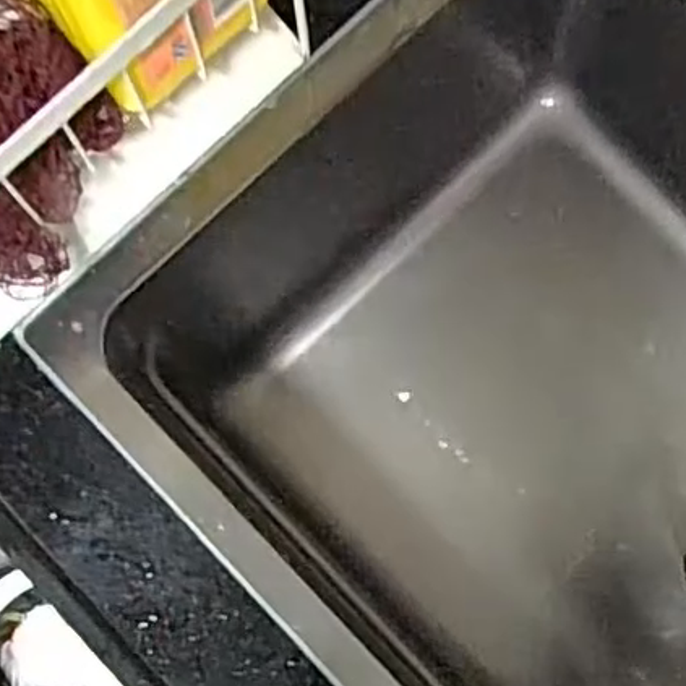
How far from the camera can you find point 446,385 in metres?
0.66

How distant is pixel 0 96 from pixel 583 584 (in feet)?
1.38

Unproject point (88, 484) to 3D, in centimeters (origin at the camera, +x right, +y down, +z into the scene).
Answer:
(-11.6, 6.5, 41.4)

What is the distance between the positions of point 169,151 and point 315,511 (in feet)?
0.77

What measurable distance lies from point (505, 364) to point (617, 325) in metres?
0.08

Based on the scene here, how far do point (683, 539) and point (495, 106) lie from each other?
1.007 ft

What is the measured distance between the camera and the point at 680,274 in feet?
2.11

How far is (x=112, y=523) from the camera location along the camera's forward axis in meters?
0.41

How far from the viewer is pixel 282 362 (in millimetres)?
612

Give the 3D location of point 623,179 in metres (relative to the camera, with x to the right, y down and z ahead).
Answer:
(0.184, -0.101, 0.640)

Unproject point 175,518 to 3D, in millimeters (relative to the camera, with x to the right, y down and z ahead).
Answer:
(-75, 80, 407)

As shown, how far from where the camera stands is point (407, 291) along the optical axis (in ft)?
2.11

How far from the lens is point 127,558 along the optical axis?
40.1 centimetres

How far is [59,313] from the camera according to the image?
43.8 cm

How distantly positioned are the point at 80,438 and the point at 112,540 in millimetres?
50

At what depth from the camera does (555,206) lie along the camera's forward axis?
2.127ft

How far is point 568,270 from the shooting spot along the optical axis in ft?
2.15

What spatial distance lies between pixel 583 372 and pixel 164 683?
15.60 inches
